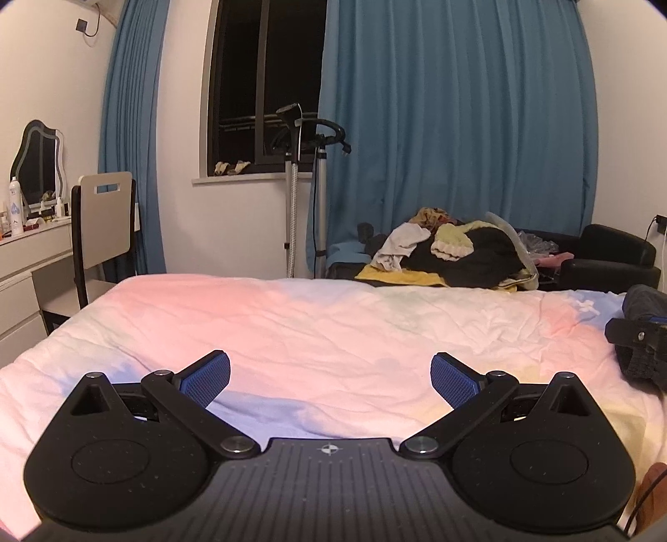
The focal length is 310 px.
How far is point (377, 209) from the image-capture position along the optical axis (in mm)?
1577

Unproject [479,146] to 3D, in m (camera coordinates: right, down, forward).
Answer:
(0.787, -0.706, 1.409)

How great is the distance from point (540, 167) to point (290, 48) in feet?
5.194

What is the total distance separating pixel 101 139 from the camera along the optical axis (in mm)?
1428

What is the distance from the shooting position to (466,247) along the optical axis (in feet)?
3.723

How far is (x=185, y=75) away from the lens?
1420 millimetres

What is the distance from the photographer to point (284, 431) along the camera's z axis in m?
0.284

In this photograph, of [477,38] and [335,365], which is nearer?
[335,365]

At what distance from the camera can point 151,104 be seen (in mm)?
1413

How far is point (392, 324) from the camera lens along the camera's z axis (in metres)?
0.500

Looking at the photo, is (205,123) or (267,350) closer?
(267,350)

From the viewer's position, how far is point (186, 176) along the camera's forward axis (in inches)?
63.98

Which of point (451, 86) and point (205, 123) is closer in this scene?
point (451, 86)

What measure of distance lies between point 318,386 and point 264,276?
57.83 inches

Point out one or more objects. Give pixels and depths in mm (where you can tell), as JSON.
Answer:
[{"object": "blue curtains", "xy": [458, 124], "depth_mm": 1380}, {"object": "black armchair", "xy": [604, 258]}, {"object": "mirror", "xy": [37, 166]}, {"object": "chair", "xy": [104, 233], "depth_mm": 965}, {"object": "garment steamer", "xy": [321, 201], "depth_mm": 1252}]

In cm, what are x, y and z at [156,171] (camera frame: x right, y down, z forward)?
(-104.5, -65.6, 160.5)

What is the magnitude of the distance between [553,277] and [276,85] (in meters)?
1.731

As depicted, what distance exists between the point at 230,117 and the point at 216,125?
99 millimetres
